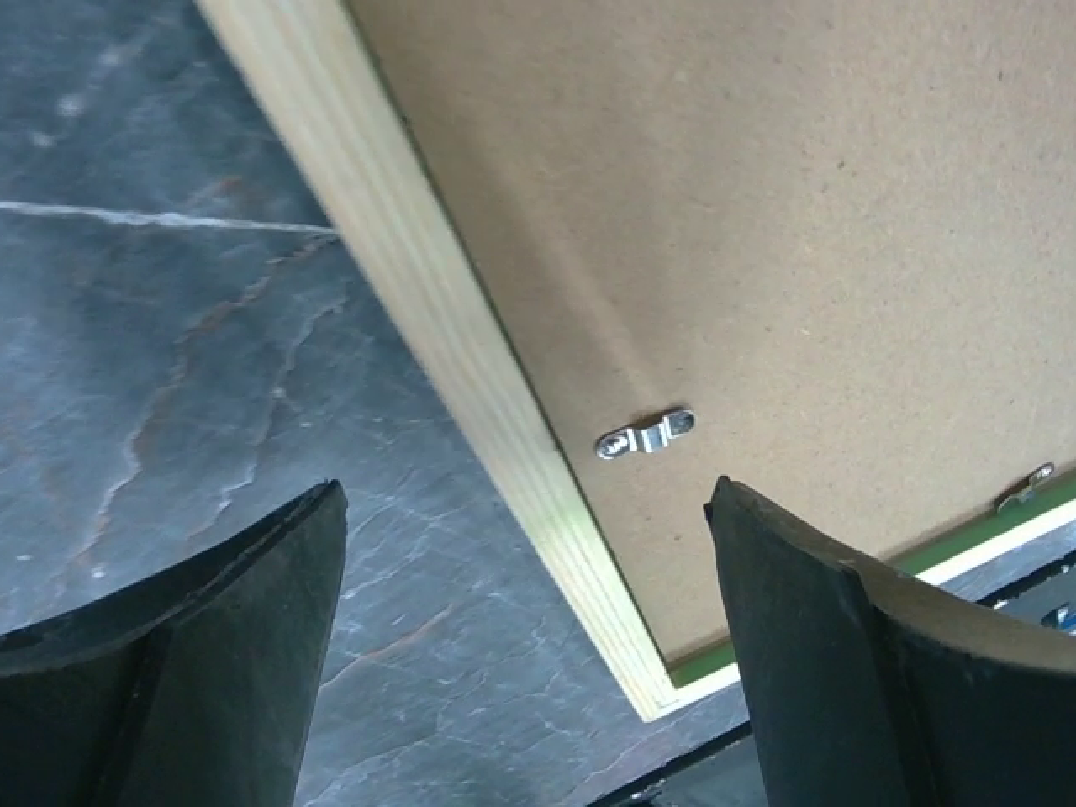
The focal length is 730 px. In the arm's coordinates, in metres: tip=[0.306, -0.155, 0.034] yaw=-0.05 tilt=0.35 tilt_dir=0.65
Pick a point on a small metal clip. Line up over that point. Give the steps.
Small metal clip: pixel (644, 437)
Spot straight below the gripper: (519, 467)
Error right in the picture ≈ 0.033 m
Error up in the picture ≈ -0.006 m, ignoring height (the point only appears above the landing spot because of the viewpoint)
Picture right, in the arm's axes = (cos(yaw), sin(yaw)) = (cos(-0.05), sin(-0.05)) = (0.999, -0.050)
Picture up, in the arm's axes = (-sin(yaw), cos(yaw)) = (0.050, 0.999)
Move = error right × picture right + error up × picture up = 0.033 × (0.999, -0.050) + (-0.006) × (0.050, 0.999) = (0.033, -0.008) m
Target = tip + move = (0.306, -0.155) + (0.033, -0.008) = (0.339, -0.163) m
Length of the move = √(0.033² + (-0.008)²) = 0.034 m
Lined up to begin with (within 0.02 m)? 0.034 ≥ 0.02, so no
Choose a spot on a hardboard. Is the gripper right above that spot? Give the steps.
Hardboard: pixel (846, 222)
Spot straight below the gripper: (519, 467)
Error right in the picture ≈ 0.075 m
Error up in the picture ≈ 0.043 m
Picture right, in the arm's axes = (cos(yaw), sin(yaw)) = (cos(-0.05), sin(-0.05)) = (0.999, -0.050)
Picture up, in the arm's axes = (-sin(yaw), cos(yaw)) = (0.050, 0.999)
Move = error right × picture right + error up × picture up = 0.075 × (0.999, -0.050) + 0.043 × (0.050, 0.999) = (0.077, 0.039) m
Target = tip + move = (0.306, -0.155) + (0.077, 0.039) = (0.383, -0.116) m
Length of the move = √(0.077² + 0.039²) = 0.086 m
Lined up (within 0.02 m)? 0.086 ≥ 0.02, so no
